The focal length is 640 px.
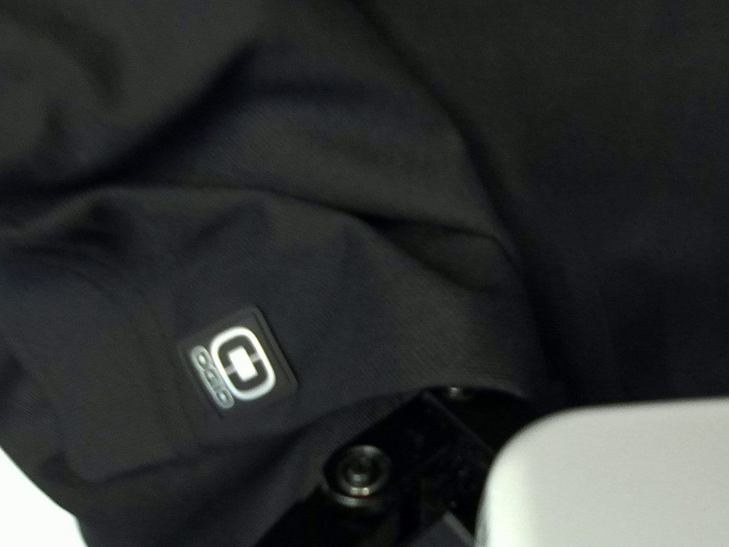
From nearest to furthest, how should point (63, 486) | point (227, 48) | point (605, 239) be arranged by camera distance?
point (227, 48) → point (63, 486) → point (605, 239)

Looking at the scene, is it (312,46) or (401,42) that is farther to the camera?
(401,42)

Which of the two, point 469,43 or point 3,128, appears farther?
point 469,43

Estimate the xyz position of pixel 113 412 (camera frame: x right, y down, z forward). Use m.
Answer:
(-0.059, 0.033, 0.156)

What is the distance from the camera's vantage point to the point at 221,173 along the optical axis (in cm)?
14.7

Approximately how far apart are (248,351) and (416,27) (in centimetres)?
9.3

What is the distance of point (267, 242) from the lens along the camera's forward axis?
14.6 cm

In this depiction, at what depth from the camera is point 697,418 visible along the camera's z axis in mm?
76

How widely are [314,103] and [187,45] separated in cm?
2.9

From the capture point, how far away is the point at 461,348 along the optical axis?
0.384 feet

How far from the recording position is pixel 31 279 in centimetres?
15.1

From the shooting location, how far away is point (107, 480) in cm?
15.8

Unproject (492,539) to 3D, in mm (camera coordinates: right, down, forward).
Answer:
(14, 29, 70)

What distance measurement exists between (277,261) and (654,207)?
119mm

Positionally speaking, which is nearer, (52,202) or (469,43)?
(52,202)

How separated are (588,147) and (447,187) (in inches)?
2.45

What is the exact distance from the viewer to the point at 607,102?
0.590 feet

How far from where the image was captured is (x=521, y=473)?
0.073m

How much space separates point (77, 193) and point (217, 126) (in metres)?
0.034

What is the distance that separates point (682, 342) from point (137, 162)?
17.6 cm

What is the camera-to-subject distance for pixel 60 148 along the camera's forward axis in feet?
0.465

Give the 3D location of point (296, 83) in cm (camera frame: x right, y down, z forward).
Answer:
(-1.5, -4.3, 14.5)

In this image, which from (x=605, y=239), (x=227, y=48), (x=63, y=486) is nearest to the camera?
(x=227, y=48)
